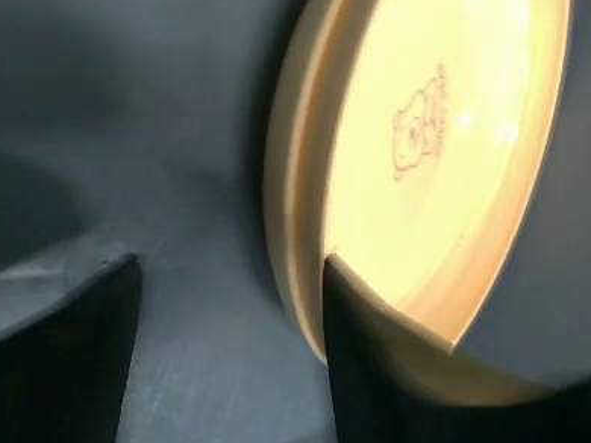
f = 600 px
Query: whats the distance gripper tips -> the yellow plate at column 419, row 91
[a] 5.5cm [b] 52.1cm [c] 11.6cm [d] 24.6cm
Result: c
